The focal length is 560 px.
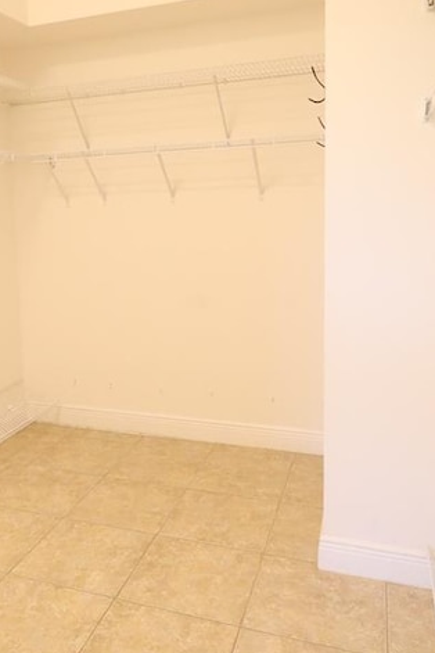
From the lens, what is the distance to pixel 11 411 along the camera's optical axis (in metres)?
3.27

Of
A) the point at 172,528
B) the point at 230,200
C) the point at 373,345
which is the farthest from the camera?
the point at 230,200

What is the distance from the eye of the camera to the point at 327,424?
81.0 inches

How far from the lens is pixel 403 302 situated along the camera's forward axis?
1916mm

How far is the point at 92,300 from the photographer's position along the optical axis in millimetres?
3212

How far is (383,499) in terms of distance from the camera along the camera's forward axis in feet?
6.81

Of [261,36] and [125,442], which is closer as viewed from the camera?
[261,36]

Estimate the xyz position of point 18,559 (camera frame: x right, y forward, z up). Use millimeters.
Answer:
(-755, 2126, -859)

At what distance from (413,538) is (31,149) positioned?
8.75 ft

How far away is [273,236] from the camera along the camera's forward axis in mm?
2878

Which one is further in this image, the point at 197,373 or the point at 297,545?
the point at 197,373

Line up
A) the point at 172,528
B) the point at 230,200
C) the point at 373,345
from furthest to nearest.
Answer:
1. the point at 230,200
2. the point at 172,528
3. the point at 373,345

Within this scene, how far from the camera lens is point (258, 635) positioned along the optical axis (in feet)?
6.03

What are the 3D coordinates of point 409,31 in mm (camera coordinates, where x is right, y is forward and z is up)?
(584, 1735, 920)

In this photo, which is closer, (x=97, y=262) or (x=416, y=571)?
(x=416, y=571)

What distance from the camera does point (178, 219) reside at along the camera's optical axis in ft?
9.78

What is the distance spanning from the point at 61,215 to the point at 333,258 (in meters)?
1.82

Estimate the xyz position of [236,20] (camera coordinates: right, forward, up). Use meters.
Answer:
(0.09, 2.68, 1.53)

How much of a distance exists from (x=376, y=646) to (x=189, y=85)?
2358 millimetres

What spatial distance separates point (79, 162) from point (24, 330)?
1097 millimetres

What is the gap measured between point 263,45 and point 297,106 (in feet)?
1.15

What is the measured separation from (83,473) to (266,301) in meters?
1.26

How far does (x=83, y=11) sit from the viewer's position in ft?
8.10
